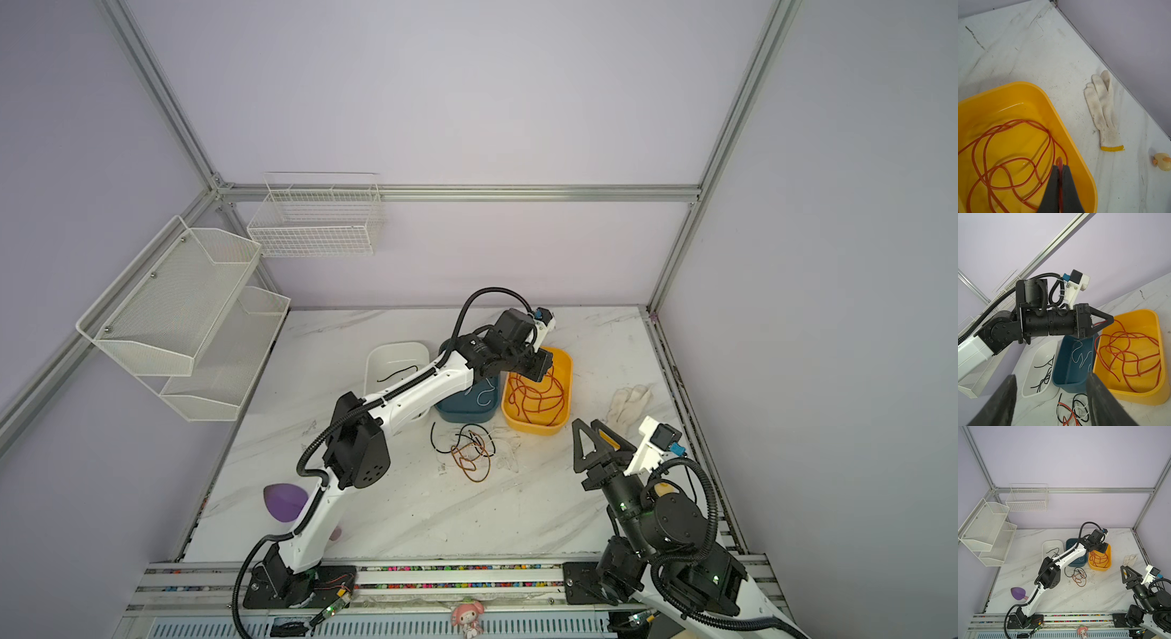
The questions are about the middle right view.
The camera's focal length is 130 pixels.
Is the blue bin seen at <1067, 386> leftward or rightward of the gripper? Tell me briefly.
Answer:
Relative to the gripper, the blue bin seen at <1067, 386> is on the right.
